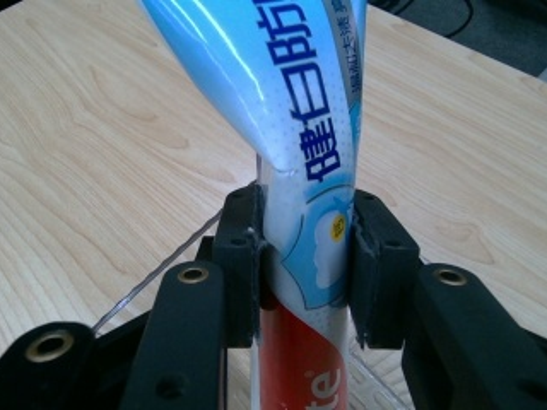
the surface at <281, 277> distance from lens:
8.3cm
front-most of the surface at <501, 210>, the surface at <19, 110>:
the surface at <501, 210>
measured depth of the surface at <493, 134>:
27.8cm
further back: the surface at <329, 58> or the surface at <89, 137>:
the surface at <89, 137>
